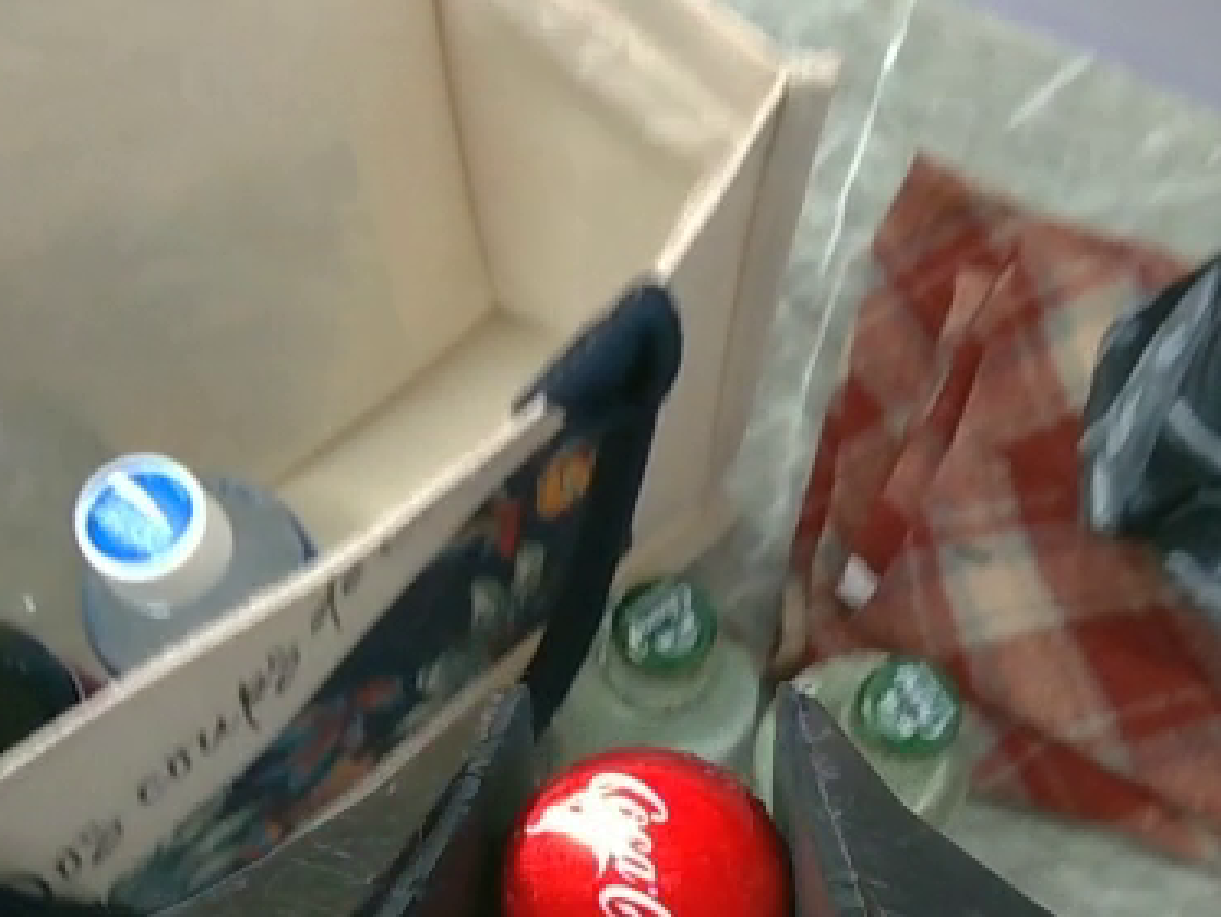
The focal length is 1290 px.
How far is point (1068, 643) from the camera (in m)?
0.483
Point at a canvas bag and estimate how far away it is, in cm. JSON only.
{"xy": [260, 126], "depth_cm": 37.6}
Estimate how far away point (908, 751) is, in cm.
32.7
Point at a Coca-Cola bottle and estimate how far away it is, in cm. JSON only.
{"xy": [646, 862], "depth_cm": 11.5}
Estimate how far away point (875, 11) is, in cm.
63.1
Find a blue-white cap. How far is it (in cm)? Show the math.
Pixel: (152, 528)
Edges: (95, 474), (209, 587)
Apparent span = √((209 − 95)² + (587 − 474)²) = 161 px
True span ≈ 3.6 cm
Distance from the camera = focal length × true span ÷ apparent span = 1290 × 3.6 ÷ 161 = 28.8 cm
